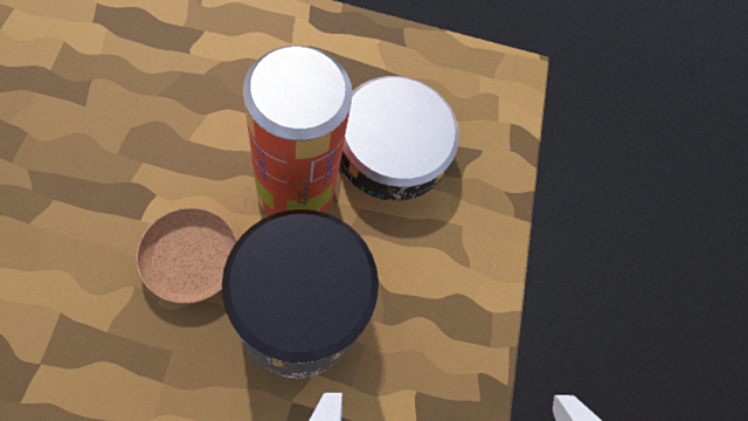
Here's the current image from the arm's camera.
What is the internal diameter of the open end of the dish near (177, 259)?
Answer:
approximately 61 mm
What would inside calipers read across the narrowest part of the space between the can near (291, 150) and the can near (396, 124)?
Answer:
approximately 9 mm
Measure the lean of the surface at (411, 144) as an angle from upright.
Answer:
approximately 90 degrees
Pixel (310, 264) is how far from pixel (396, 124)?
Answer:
approximately 152 mm
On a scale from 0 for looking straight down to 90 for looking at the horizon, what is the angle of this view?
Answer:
approximately 22 degrees
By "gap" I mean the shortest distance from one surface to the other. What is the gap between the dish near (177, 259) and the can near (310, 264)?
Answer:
approximately 11 mm
